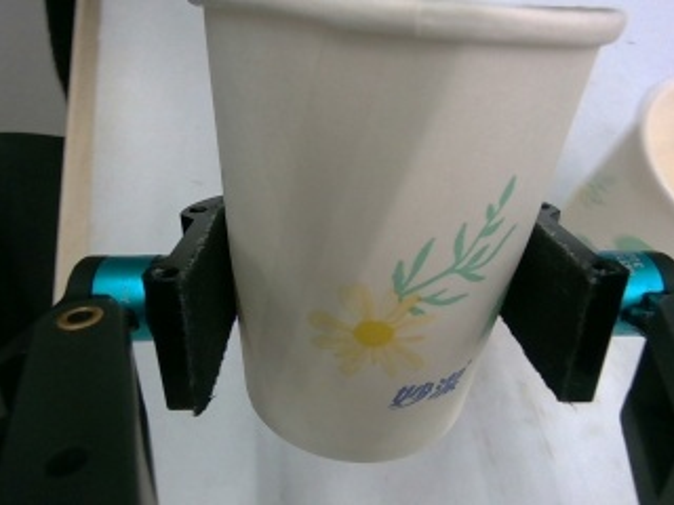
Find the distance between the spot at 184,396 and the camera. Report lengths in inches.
3.2 inches
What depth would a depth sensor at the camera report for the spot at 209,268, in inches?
3.2 inches
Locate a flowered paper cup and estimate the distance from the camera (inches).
388,253, 2.6 inches
